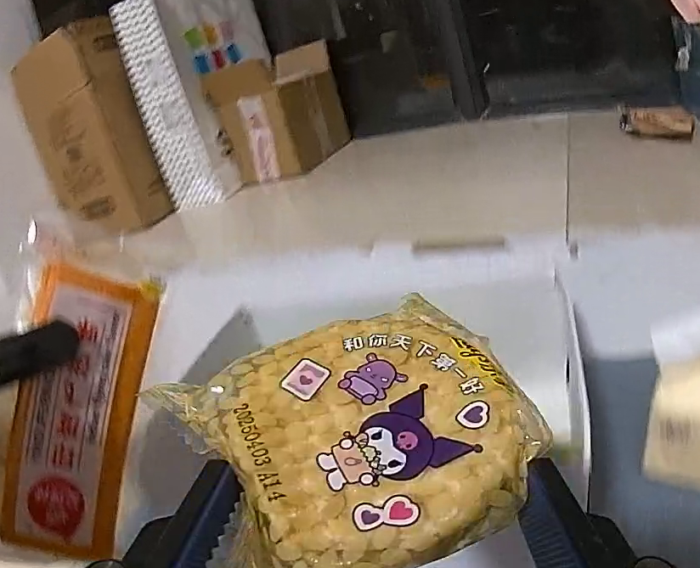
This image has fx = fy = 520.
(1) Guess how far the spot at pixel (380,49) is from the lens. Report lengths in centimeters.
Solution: Around 93.9 centimeters
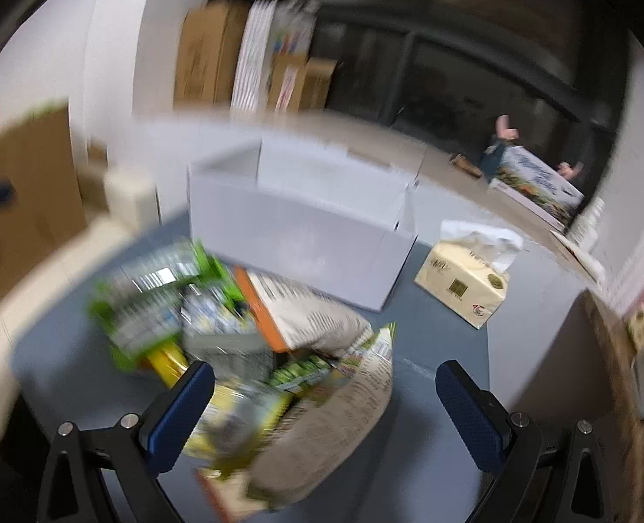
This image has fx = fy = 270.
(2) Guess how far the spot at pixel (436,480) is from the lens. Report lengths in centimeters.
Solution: Around 17.9 centimeters
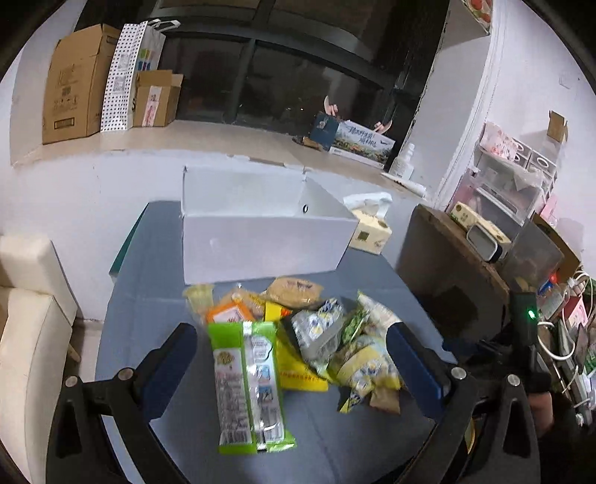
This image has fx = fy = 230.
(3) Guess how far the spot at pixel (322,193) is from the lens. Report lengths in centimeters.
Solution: Around 48.0 centimeters
